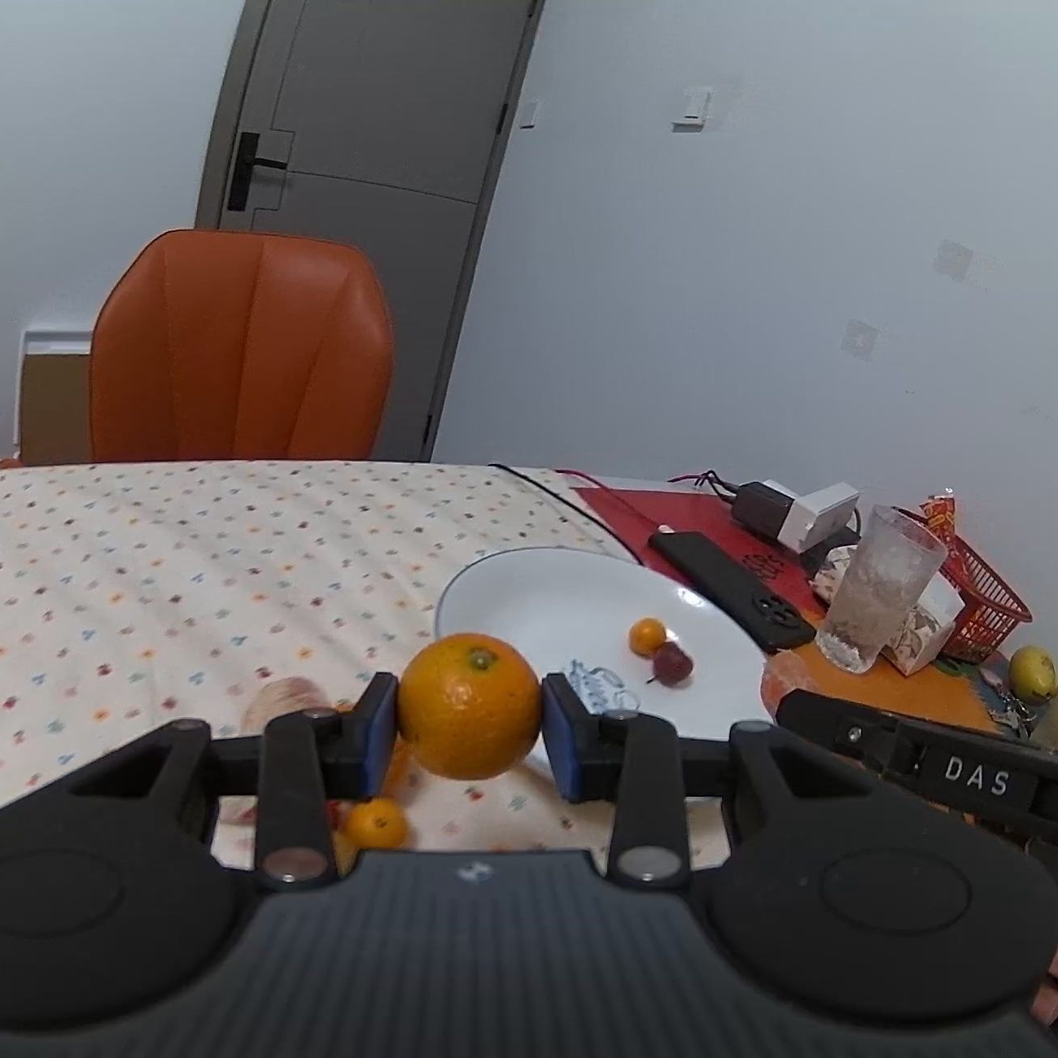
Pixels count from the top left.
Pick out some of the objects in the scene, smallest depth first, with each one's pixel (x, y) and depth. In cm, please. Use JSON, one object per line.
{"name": "red grape", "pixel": [671, 666], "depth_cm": 34.9}
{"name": "yellow fruit", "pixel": [645, 636], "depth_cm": 37.0}
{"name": "clear plastic cup", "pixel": [895, 559], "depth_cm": 37.7}
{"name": "white plate", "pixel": [570, 613], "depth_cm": 39.1}
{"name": "black remote control", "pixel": [775, 623], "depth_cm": 45.1}
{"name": "red plastic basket", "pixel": [978, 582], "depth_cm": 55.5}
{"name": "white power adapter", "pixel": [770, 509], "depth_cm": 59.5}
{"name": "orange leather chair", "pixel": [211, 344], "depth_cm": 86.6}
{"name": "gray door", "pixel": [373, 126], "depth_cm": 146.5}

